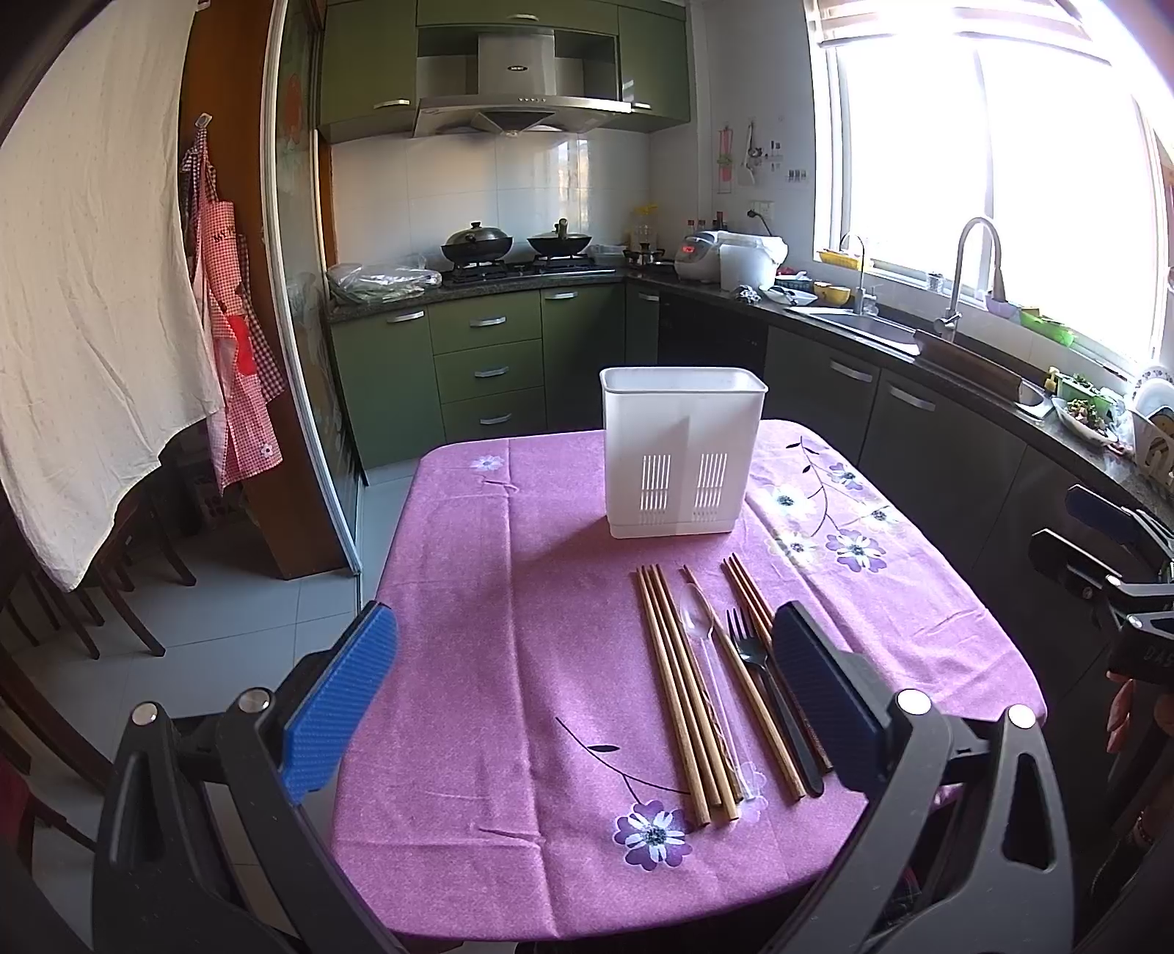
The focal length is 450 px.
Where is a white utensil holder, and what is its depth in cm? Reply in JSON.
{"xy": [682, 428], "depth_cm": 38.3}
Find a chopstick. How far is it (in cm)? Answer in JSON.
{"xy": [792, 783], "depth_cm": 22.3}
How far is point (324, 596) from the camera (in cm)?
132.2
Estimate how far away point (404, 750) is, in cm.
25.5
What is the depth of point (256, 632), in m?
1.152
